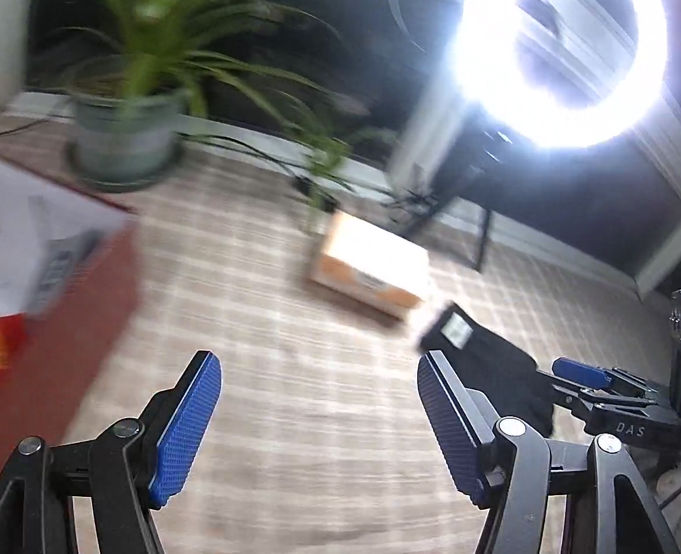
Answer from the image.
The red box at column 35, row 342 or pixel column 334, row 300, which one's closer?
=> red box at column 35, row 342
